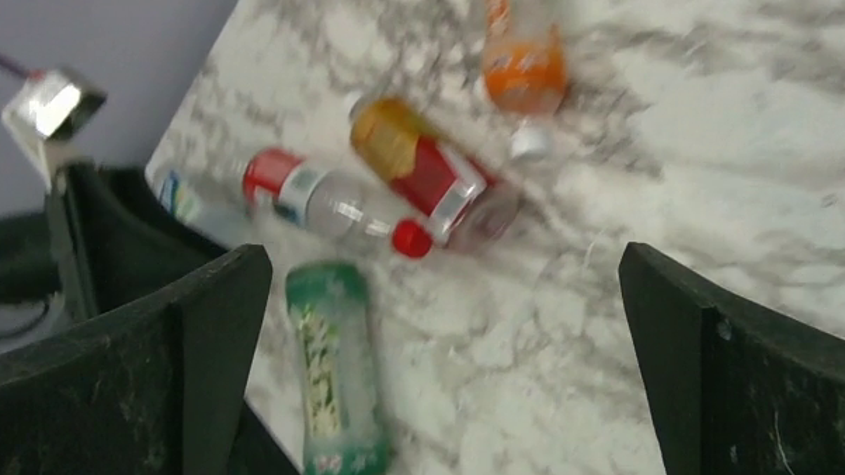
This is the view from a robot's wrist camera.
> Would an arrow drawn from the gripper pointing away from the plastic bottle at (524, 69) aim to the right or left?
left
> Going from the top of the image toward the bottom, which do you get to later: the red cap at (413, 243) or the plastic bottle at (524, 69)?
the red cap
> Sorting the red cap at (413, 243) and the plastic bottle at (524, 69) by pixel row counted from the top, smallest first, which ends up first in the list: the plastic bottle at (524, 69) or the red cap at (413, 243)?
the plastic bottle
